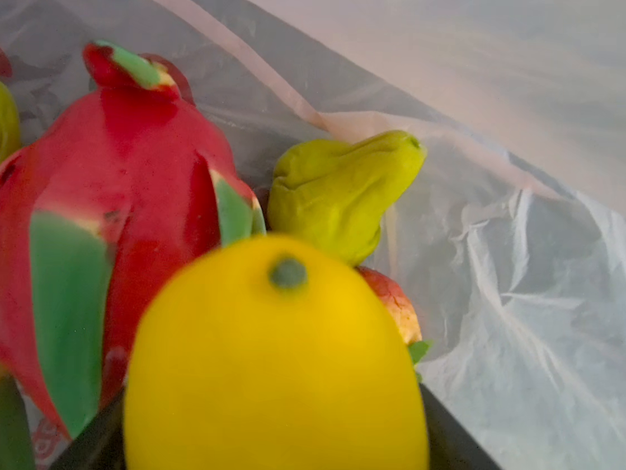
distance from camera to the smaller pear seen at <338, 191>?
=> It's roughly 18.0 cm from the lens.
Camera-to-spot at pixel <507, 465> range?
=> 30.7 cm or so.
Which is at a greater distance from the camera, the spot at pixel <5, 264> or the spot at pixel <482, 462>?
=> That's the spot at pixel <5, 264>.
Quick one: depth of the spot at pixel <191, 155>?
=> Its depth is about 12.8 cm.
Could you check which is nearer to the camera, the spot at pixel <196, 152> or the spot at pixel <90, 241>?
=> The spot at pixel <90, 241> is closest.
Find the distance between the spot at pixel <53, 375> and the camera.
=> Approximately 10.7 cm.
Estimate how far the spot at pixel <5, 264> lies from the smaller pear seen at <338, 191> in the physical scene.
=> About 13.2 cm, straight-line.
